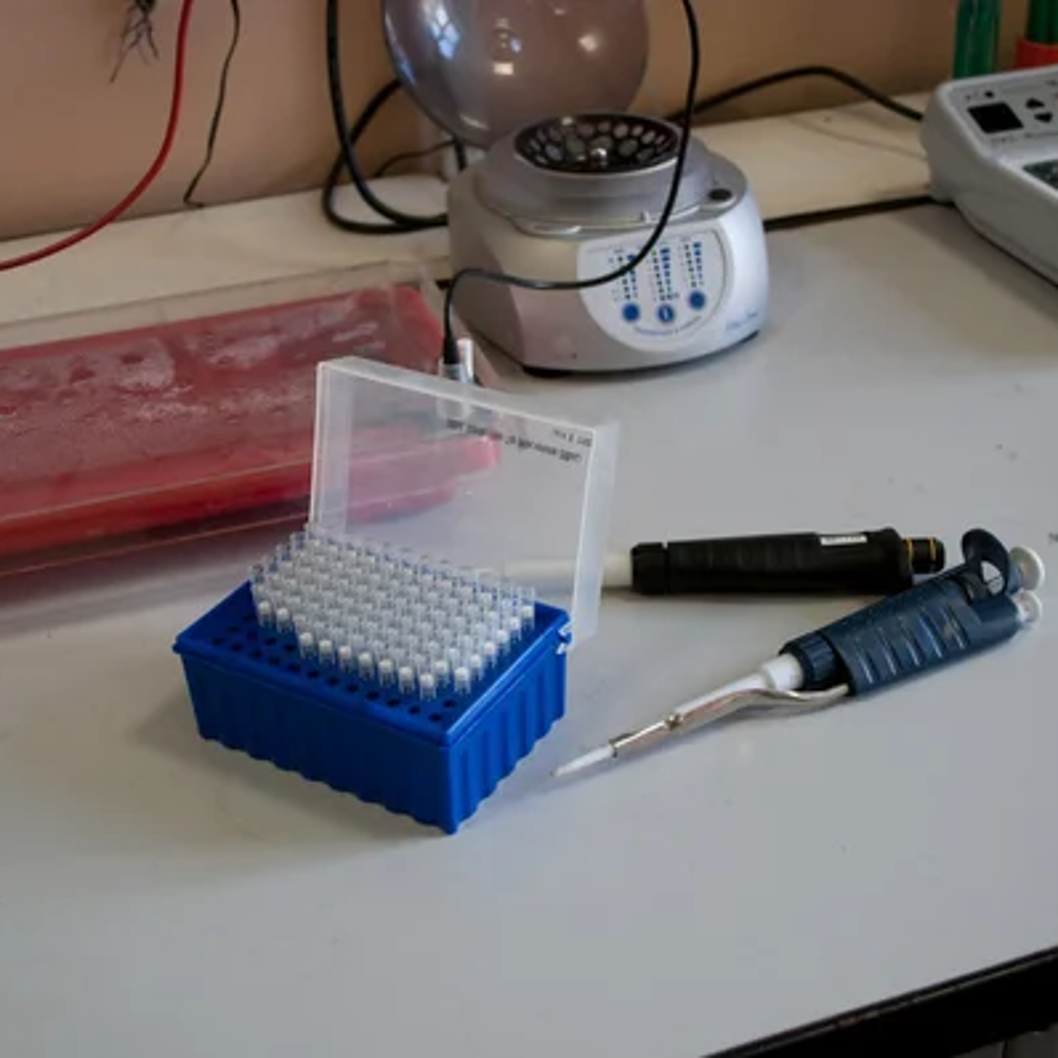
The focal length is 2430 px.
(1) As seen in the photo, which lies farther from the camera: the blue pipette tip box seen at [384, 540] or the white lab machine seen at [602, 232]?
A. the blue pipette tip box B. the white lab machine
Solution: B
(2) Is it the case that the spot at pixel [790, 846] lies farther from the camera than the spot at pixel [155, 200]?
A. No B. Yes
Solution: A
(3) For this image, determine the depth of the transparent tip box lid seen at [466, 479].
A. 105.8 cm B. 71.2 cm
Solution: A
(4) need distance the blue pipette tip box seen at [384, 540] to the pipette shaft seen at [870, 647]
A. 2.5 cm B. 20.9 cm C. 10.3 cm D. 5.1 cm
Solution: B
(5) How far back from the lens is the pipette shaft seen at [870, 647]?
A. 54.1 cm B. 99.5 cm
Solution: B
(6) The spot at pixel [1027, 501] is how far from the camera?
A. 109.8 cm B. 234.5 cm
Solution: A
(7) Guess how far the spot at pixel [81, 649] is from the lens.
A. 46.1 cm B. 104.3 cm C. 69.3 cm
Solution: B
